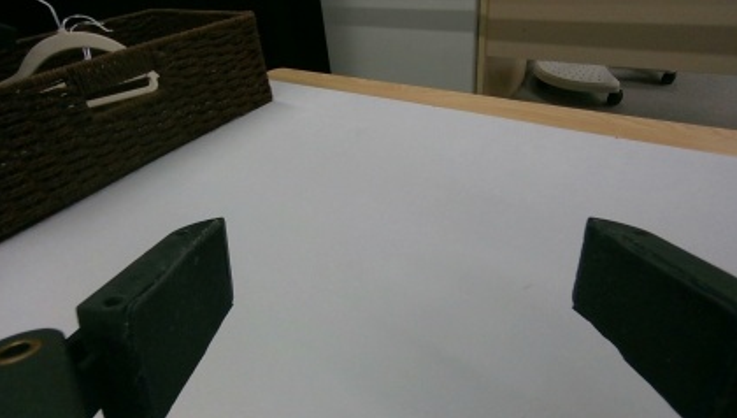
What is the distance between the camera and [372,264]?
0.923 feet

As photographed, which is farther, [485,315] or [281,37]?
[281,37]

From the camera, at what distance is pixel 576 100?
1.720 metres

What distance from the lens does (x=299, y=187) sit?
37.2 centimetres

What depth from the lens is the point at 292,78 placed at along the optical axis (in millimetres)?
659

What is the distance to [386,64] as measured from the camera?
166.8 cm

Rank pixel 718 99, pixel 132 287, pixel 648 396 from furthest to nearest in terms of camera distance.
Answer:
pixel 718 99 → pixel 648 396 → pixel 132 287

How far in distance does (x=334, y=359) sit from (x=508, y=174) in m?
0.225

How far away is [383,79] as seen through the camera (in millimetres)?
1723

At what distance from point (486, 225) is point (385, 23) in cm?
148.4

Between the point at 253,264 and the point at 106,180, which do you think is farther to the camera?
the point at 106,180

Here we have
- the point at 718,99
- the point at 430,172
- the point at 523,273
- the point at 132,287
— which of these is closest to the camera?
the point at 132,287

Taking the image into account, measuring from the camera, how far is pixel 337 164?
0.398m

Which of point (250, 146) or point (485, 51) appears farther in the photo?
point (485, 51)

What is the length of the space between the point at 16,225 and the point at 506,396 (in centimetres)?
44.5

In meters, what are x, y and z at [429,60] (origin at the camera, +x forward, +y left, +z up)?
(1.558, -0.248, 0.607)

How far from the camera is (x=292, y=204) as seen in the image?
13.81 inches

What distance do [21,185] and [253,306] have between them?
27.7 cm

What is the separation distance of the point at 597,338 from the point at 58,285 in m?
0.388

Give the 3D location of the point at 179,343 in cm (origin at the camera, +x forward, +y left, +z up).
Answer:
(7.0, 3.5, -2.5)

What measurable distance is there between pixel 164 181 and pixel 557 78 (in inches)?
70.31

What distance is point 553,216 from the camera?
11.64 inches

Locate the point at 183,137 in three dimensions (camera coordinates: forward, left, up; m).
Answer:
(0.467, 0.228, 0.087)
